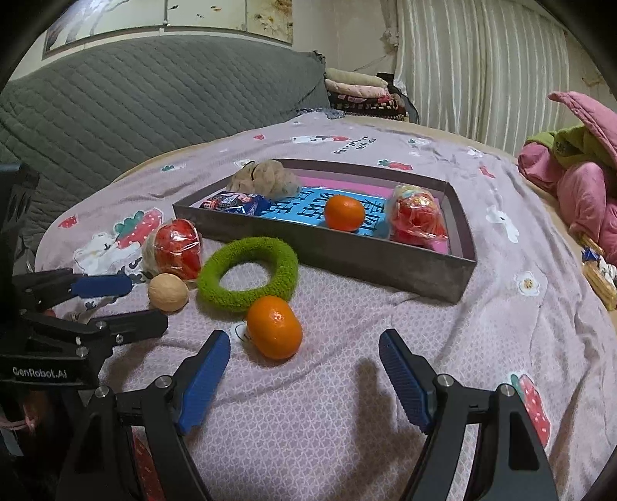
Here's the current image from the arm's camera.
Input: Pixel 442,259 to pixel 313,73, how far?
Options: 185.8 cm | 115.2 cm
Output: 185.8 cm
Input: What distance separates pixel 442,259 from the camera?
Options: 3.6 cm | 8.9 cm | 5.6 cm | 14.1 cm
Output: 14.1 cm
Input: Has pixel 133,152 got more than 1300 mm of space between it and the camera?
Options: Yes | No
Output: No
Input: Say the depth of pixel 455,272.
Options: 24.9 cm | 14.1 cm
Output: 14.1 cm
